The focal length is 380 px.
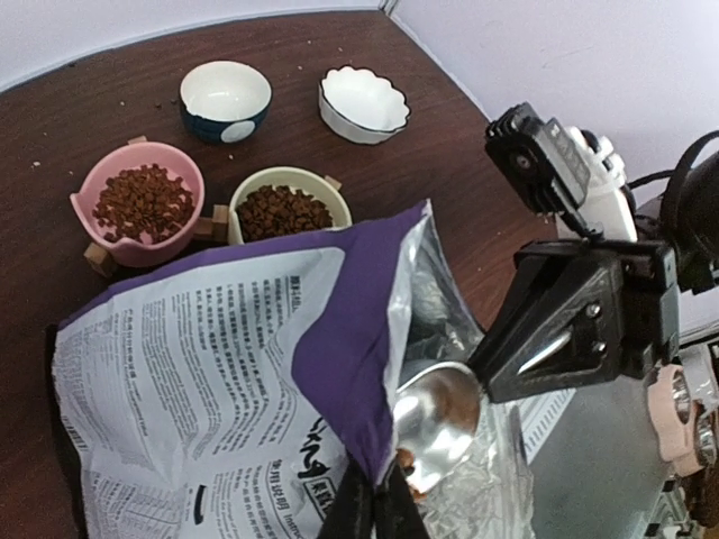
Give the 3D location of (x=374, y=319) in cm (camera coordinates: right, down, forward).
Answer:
(0.2, 1.2, 12.1)

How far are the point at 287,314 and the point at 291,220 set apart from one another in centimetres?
22.9

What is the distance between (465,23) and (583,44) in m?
0.262

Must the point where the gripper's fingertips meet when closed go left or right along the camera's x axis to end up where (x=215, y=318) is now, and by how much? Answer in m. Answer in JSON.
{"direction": "left", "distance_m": 0.072}

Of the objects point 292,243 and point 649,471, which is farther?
point 649,471

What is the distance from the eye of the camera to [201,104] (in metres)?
0.412

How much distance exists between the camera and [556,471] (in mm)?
446

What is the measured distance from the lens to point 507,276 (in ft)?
1.766

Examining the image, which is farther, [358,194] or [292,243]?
[358,194]

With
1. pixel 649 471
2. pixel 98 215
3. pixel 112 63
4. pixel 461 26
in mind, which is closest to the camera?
pixel 98 215

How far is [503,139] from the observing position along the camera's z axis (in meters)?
0.155

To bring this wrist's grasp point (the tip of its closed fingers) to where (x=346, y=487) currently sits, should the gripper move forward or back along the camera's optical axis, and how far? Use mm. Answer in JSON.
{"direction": "back", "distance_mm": 17}

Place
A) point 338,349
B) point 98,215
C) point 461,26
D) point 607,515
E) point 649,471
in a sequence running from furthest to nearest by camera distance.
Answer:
point 461,26 → point 649,471 → point 607,515 → point 98,215 → point 338,349

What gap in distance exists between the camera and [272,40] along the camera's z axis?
53.7 cm

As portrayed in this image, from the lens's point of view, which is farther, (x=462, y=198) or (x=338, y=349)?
(x=462, y=198)

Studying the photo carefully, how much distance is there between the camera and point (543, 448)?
1.480 ft

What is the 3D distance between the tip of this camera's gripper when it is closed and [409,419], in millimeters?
61

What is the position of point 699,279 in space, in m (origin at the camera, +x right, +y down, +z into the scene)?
(0.242, -0.001, 0.205)

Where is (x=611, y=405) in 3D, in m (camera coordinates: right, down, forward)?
(0.423, 0.218, 0.542)

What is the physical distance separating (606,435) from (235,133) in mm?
705

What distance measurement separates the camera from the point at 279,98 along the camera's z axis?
49.1cm

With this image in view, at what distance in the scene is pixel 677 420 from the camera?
548 mm

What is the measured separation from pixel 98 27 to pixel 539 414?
86.0 cm

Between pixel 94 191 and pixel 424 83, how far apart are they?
1.925 feet

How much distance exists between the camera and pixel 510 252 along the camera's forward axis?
22.14 inches

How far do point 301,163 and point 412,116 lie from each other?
0.241m

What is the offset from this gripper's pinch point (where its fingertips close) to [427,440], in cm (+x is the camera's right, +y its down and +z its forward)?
(2.5, 1.8, 6.5)
